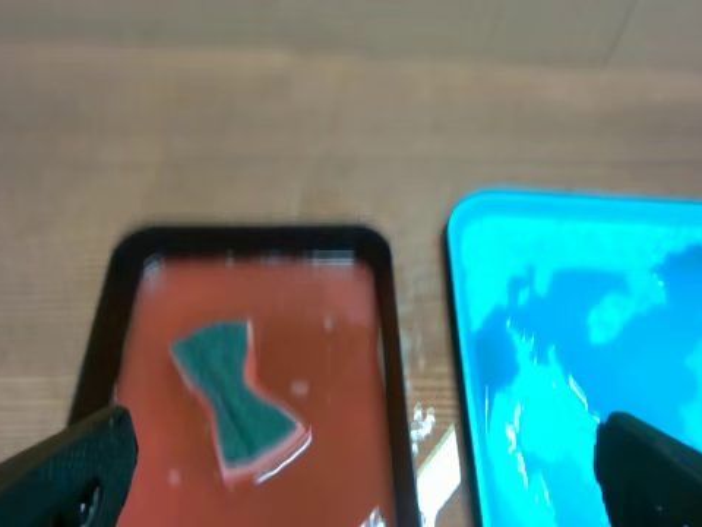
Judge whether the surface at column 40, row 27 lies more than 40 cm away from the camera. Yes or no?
yes
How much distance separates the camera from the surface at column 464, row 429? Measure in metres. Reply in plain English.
The z-distance from the camera to the surface at column 464, row 429 is 0.304 m.
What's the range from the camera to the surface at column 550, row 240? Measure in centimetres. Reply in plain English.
From the viewpoint of this photo, the surface at column 550, row 240 is 38.9 cm away.
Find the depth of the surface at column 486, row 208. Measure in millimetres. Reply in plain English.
The surface at column 486, row 208 sits 395 mm from the camera.
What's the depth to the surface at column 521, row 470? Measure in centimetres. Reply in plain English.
Along the camera's viewing axis, the surface at column 521, row 470 is 28.7 cm out.
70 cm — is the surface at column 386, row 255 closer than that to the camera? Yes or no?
yes
